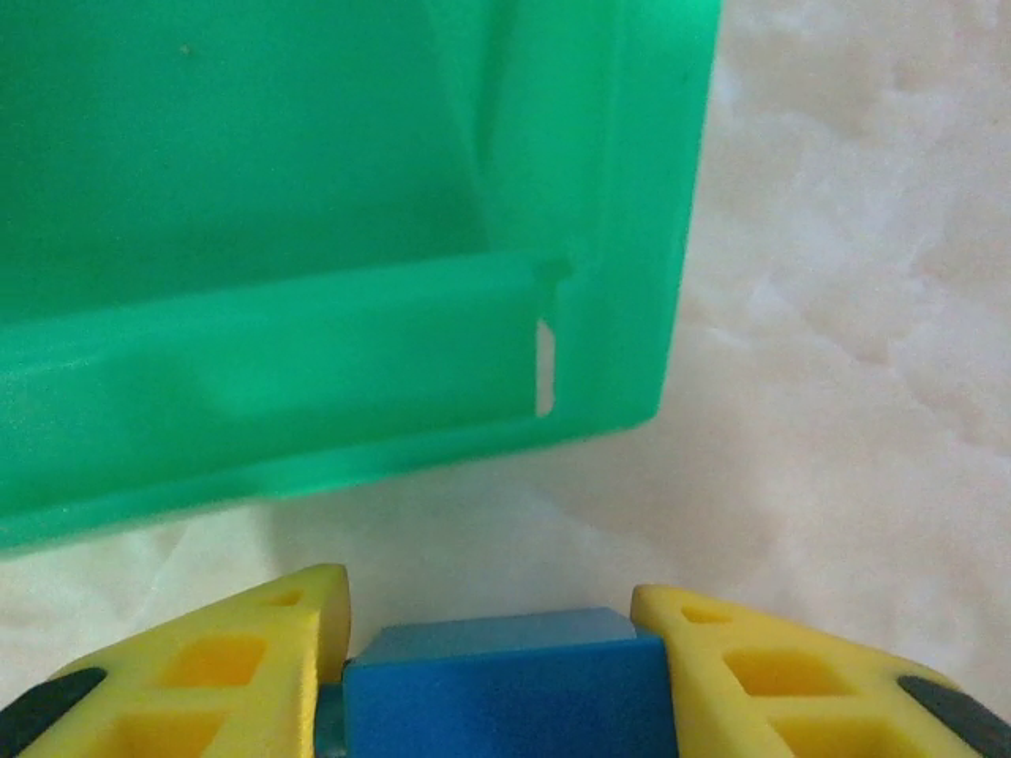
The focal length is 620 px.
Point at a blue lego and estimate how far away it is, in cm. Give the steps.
Position in the image: (503, 695)
Endpoints: (343, 682), (668, 682)
Apparent size = 668 − 343 = 325 px
Actual size ≈ 3.8 cm
Distance = focal length × actual size / apparent size = 620 × 3.8 / 325 = 7.2 cm
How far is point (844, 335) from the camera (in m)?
0.121
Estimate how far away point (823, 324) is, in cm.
12.1
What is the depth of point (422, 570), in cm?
10.5
